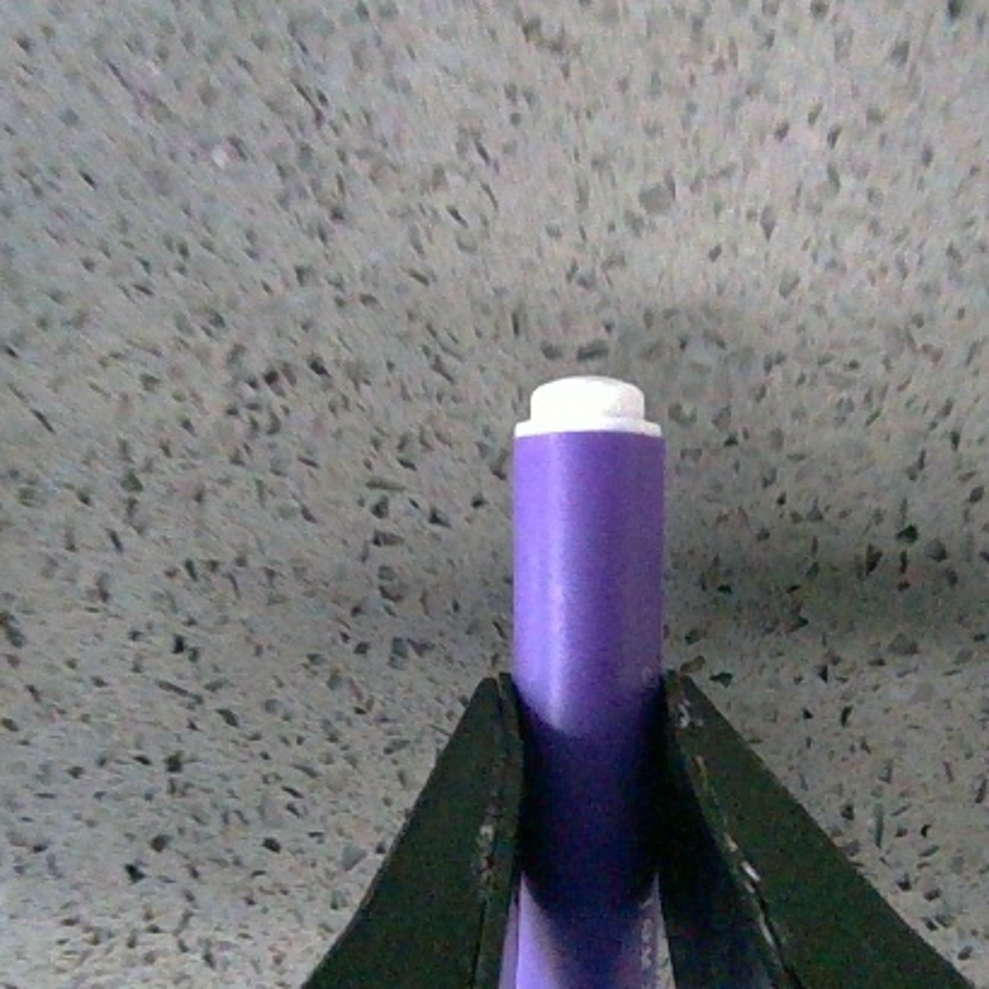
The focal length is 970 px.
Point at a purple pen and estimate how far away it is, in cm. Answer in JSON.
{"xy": [589, 464], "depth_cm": 9.2}
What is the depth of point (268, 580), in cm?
11.6
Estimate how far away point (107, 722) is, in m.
0.12
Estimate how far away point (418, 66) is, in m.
0.12
